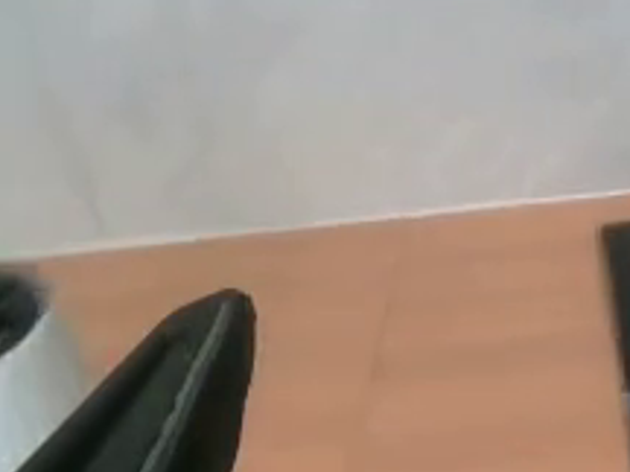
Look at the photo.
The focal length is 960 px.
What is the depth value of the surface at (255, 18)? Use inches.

It's about 34.7 inches away.

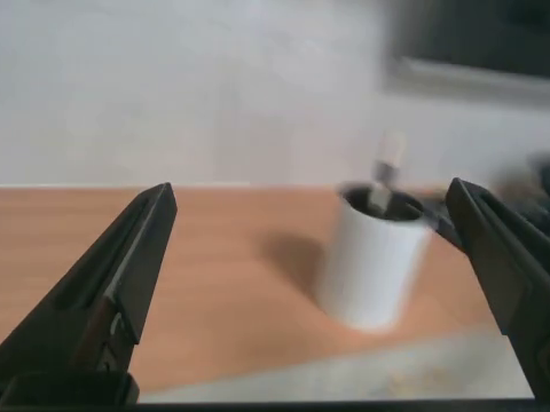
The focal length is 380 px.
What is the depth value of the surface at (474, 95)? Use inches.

It's about 44.3 inches away.

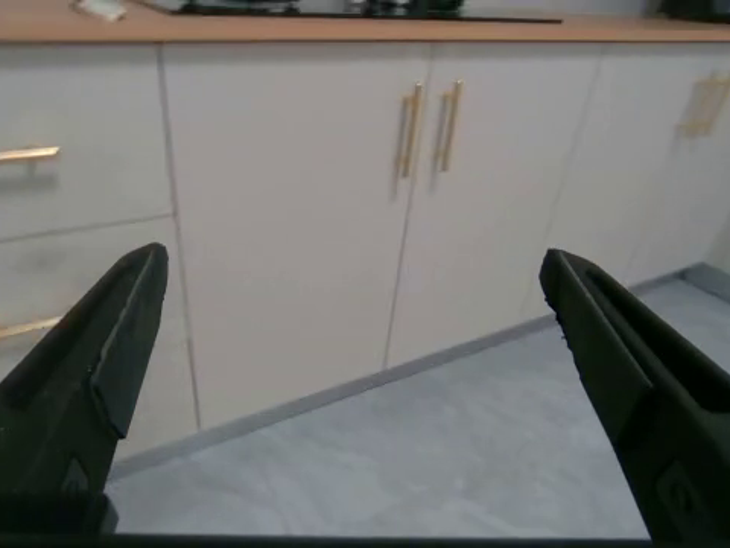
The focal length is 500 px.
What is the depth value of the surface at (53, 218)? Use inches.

It's about 21.8 inches away.

